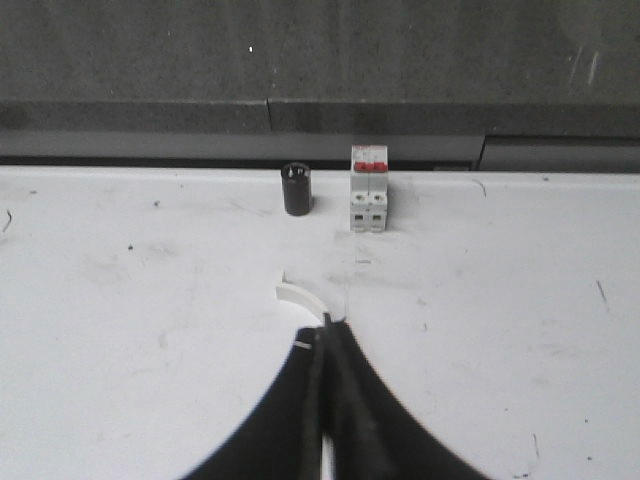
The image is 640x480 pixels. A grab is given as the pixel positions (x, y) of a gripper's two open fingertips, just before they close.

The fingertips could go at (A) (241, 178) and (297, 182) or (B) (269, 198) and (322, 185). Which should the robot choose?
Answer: B

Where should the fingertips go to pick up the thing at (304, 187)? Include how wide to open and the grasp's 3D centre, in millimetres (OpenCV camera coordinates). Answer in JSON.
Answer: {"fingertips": [[273, 196], [322, 192]], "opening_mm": 50, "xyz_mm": [-20, -35, 508]}

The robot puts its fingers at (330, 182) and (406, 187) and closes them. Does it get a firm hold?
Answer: Yes

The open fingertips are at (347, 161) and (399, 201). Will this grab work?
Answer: Yes

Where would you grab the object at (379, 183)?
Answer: [[339, 184], [396, 184]]

